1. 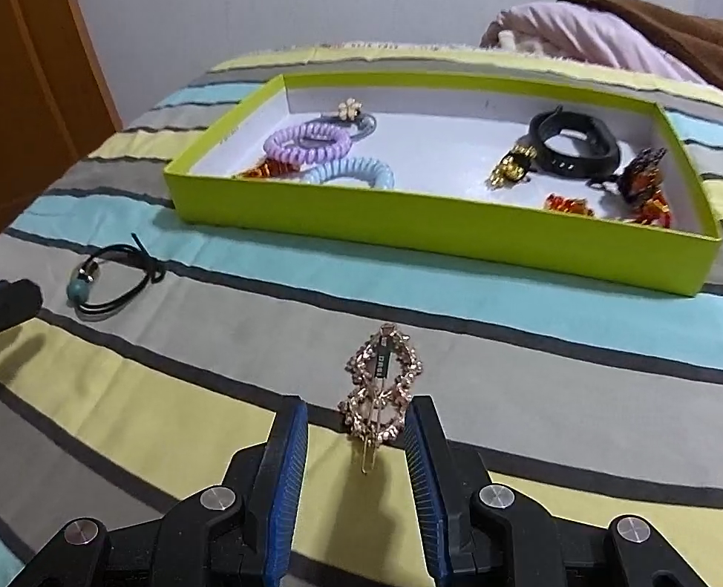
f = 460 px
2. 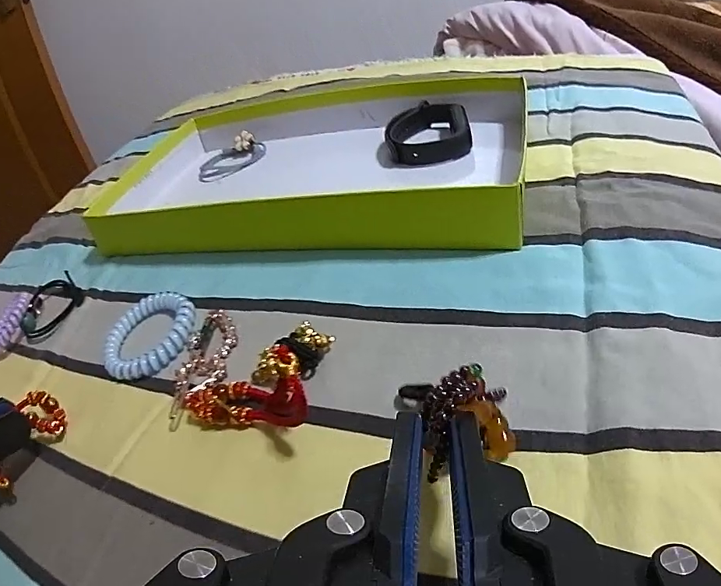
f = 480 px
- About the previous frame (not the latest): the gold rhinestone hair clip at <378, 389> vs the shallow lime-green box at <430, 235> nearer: the gold rhinestone hair clip
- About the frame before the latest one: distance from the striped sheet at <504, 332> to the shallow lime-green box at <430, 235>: 5.5 cm
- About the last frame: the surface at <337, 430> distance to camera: 16.3 cm
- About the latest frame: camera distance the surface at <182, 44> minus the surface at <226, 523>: 102.6 cm
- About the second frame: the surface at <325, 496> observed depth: 14.5 cm
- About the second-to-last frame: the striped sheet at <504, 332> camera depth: 17.2 cm
